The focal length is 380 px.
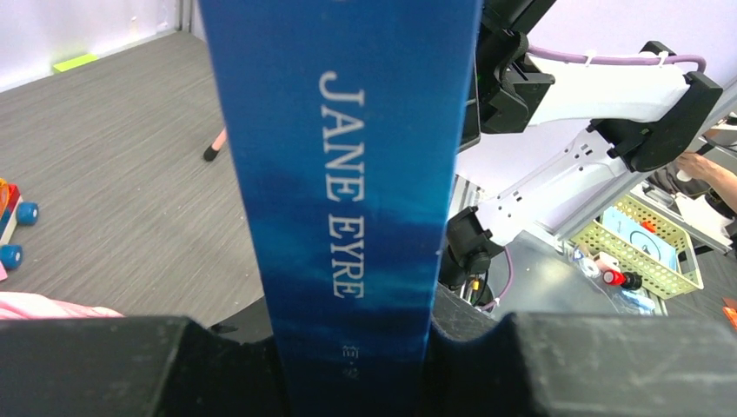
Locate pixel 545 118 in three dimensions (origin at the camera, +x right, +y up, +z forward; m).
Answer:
(0.172, 0.088, 0.365)

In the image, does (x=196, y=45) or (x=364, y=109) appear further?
(x=196, y=45)

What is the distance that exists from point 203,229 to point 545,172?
497 millimetres

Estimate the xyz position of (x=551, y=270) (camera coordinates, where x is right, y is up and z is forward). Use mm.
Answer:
(396, -134, 809)

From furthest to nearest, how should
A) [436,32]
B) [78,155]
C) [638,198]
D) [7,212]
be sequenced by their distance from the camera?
[638,198]
[78,155]
[7,212]
[436,32]

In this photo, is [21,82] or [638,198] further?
[638,198]

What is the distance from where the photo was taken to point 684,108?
399 mm

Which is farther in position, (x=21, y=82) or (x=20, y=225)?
(x=21, y=82)

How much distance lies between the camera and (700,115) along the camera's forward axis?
40.5 centimetres

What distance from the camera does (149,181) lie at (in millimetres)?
574

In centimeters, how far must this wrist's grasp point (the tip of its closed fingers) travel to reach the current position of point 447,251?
48.9

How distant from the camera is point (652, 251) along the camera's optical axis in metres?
0.91

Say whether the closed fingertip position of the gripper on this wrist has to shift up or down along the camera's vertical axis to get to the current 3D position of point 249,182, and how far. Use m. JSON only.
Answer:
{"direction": "up", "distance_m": 0.023}

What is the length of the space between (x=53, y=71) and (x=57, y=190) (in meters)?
0.28

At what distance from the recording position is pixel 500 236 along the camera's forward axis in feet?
1.81

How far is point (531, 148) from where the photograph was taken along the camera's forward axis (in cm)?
80.2

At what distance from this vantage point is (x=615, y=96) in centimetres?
37.9

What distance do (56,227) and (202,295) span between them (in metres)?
0.20

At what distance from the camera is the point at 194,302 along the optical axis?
18.95 inches

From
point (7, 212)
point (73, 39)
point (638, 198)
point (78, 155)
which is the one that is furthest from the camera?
point (638, 198)

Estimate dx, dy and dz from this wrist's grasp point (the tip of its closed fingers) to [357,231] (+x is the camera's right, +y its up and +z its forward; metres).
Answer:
(0.001, 0.014, -0.085)

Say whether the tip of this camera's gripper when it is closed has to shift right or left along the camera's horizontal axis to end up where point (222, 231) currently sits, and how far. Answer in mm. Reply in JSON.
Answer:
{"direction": "left", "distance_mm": 217}

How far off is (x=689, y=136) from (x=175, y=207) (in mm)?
678

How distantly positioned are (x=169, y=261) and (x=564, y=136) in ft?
2.46

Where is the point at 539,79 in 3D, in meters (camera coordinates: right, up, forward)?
(0.153, 0.116, 0.334)

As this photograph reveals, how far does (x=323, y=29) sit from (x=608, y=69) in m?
0.42

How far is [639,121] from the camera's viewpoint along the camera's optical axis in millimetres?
423
